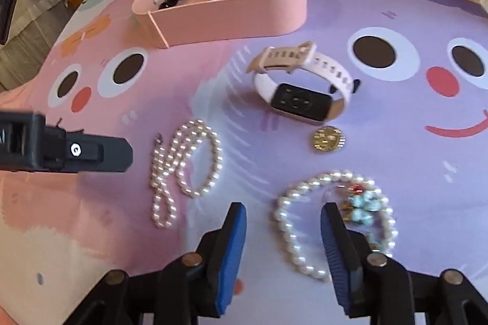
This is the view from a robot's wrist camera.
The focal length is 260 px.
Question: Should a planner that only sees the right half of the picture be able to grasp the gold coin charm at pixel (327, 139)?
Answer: yes

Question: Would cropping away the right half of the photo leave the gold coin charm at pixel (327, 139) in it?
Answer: no

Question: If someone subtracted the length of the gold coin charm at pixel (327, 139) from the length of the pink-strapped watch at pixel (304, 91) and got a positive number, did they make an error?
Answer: no

